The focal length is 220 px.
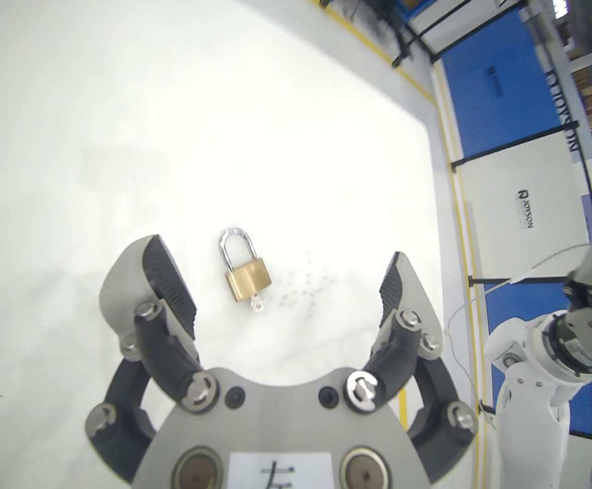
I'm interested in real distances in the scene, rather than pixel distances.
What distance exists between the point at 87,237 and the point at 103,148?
0.08 meters

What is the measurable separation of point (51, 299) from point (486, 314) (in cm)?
352.1

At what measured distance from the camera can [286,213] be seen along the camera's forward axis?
0.29m

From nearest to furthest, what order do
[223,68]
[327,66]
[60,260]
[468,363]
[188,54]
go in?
1. [60,260]
2. [188,54]
3. [223,68]
4. [327,66]
5. [468,363]

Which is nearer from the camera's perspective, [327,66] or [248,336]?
[248,336]

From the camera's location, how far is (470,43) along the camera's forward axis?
2.35m

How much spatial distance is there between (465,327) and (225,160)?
11.620 ft

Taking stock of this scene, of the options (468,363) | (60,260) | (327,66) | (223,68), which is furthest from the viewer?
(468,363)

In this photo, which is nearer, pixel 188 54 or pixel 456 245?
pixel 188 54

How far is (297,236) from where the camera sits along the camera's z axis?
0.980ft

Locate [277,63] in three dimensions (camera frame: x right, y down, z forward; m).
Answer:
(-0.014, -0.254, 0.300)

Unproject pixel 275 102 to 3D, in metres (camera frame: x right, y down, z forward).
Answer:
(-0.016, -0.193, 0.294)

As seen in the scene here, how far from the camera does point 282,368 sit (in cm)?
27.2

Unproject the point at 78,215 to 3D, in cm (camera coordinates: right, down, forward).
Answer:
(-17.0, -2.4, 17.1)

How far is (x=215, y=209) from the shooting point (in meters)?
0.24

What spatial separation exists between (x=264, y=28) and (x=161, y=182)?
270 mm

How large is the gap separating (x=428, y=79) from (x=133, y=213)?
3649mm

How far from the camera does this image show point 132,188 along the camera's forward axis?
19.5cm

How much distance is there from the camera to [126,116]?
19.4 centimetres

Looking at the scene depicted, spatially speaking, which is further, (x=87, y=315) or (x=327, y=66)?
(x=327, y=66)

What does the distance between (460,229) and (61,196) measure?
346.5 centimetres

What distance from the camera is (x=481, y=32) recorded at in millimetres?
2233

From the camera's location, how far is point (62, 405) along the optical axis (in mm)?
155
